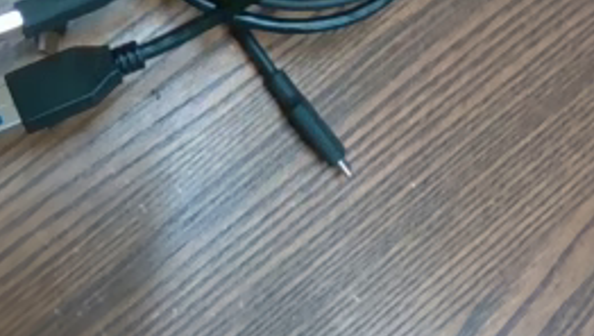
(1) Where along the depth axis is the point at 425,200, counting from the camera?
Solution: 25.8 cm
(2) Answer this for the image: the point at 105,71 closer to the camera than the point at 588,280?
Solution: yep
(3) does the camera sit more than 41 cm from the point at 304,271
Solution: nope
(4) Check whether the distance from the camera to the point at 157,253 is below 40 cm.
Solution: yep
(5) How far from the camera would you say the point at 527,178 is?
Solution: 26.9 cm
